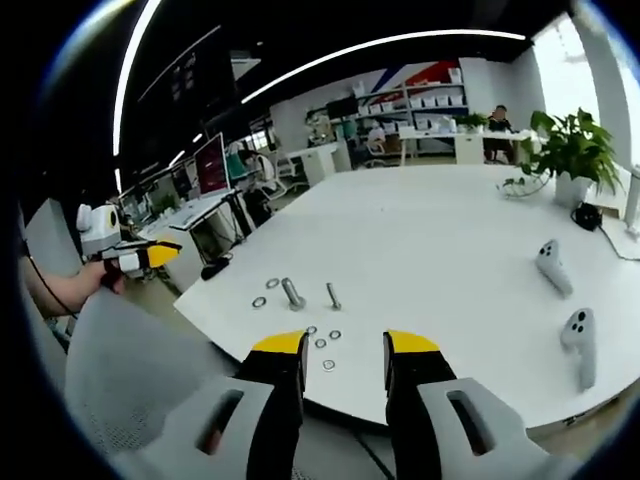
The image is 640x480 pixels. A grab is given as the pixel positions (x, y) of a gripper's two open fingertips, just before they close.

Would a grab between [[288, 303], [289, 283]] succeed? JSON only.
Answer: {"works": true}

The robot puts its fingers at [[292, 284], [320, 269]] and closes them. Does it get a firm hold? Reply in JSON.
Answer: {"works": false, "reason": "misses"}

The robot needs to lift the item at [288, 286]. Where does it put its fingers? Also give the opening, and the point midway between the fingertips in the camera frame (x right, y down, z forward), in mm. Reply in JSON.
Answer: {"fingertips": [[281, 295], [302, 289]], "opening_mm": 43, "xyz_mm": [-82, 97, 377]}

